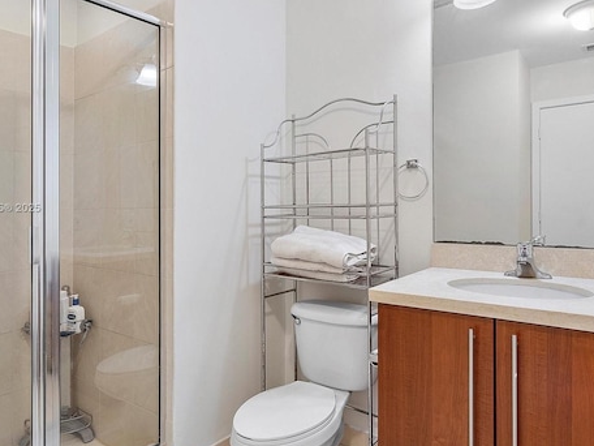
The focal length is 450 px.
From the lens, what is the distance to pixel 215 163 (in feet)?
6.54

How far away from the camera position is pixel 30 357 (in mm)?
1557

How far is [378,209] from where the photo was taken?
201 cm

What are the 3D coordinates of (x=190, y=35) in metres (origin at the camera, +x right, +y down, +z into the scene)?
(-0.45, -0.79, 1.86)

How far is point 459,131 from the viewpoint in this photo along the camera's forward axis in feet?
5.97

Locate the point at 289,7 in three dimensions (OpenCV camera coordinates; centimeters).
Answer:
(-4, -116, 236)

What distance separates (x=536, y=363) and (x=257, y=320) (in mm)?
1352

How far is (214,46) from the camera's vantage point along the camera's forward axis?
1.98m

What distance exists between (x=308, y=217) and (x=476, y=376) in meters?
1.02

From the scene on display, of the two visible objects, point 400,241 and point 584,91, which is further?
point 400,241

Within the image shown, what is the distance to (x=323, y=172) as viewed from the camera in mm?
2228

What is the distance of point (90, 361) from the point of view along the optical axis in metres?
1.81

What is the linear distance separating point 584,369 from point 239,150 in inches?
61.6

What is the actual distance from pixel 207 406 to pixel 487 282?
1.28 m

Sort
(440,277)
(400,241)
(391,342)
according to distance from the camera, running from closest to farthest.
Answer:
(391,342)
(440,277)
(400,241)

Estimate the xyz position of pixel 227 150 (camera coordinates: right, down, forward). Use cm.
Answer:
(-32, -34, 205)

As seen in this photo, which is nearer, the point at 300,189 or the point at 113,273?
the point at 113,273

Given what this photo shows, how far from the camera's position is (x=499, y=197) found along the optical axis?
1.74 m

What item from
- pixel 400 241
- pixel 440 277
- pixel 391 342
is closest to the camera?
pixel 391 342

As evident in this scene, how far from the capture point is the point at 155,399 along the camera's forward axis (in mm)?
1872

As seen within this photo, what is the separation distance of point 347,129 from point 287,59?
0.57 metres

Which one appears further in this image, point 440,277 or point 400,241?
point 400,241

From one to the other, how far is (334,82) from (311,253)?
2.93ft
